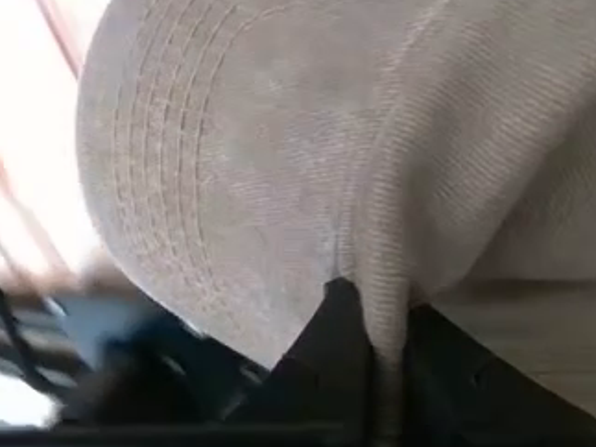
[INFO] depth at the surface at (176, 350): 28.6 centimeters
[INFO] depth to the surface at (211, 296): 12.7 centimeters
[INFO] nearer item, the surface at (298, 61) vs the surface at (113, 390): the surface at (298, 61)
